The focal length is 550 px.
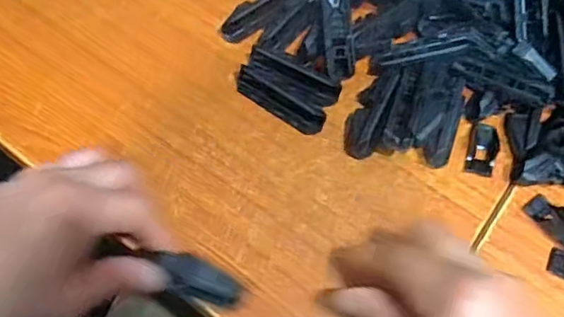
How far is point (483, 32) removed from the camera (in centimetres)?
40.2

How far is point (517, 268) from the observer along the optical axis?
35.6 centimetres

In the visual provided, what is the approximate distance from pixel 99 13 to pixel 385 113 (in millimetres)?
246

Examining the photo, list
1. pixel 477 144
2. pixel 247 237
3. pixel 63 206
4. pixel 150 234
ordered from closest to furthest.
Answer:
pixel 63 206, pixel 150 234, pixel 247 237, pixel 477 144

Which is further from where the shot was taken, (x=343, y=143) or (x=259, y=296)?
(x=343, y=143)

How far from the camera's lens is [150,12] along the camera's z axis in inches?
17.62

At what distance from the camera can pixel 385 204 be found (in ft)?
1.22

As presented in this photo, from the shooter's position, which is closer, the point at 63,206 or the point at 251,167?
the point at 63,206

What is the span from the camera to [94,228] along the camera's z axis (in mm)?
280

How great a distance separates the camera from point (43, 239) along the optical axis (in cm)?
25.9

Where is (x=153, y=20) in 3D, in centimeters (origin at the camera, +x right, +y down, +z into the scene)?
(-10.5, -11.1, 44.3)

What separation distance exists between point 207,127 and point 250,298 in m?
0.13

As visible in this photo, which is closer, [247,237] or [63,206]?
[63,206]

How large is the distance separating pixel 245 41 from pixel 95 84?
120 mm

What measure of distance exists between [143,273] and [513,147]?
0.887ft

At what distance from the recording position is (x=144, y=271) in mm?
308

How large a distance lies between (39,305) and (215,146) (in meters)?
0.16

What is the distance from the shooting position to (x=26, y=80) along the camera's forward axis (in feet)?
1.35

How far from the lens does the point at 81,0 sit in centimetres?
45.0

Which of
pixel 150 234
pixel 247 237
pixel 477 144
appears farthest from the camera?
pixel 477 144

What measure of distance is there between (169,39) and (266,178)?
0.14 meters

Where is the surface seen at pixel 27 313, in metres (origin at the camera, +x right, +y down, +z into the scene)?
(-0.122, 0.074, 0.262)

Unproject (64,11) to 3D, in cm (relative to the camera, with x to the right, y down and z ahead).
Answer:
(-17.6, -11.9, 44.3)
